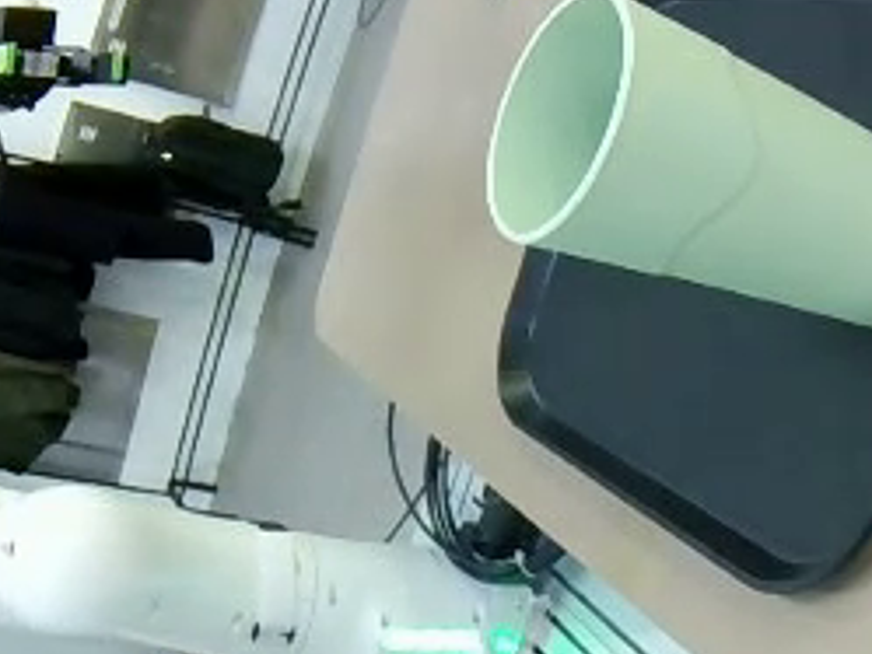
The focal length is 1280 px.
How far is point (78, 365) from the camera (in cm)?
318.2
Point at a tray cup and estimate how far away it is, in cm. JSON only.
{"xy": [719, 169], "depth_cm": 36.8}
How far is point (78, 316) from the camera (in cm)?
309.0
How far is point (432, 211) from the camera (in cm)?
85.7
